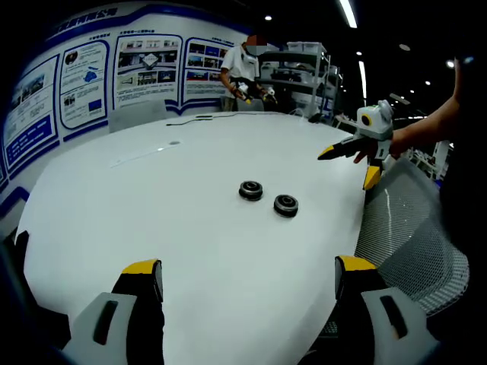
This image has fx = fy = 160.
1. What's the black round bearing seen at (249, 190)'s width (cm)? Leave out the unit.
4.3
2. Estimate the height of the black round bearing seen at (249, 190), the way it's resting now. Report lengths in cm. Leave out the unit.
2.1
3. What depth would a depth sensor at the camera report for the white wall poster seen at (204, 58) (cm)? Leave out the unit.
183.7
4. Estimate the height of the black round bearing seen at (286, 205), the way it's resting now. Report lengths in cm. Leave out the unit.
2.0
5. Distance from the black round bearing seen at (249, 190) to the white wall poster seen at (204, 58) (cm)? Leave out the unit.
258.5
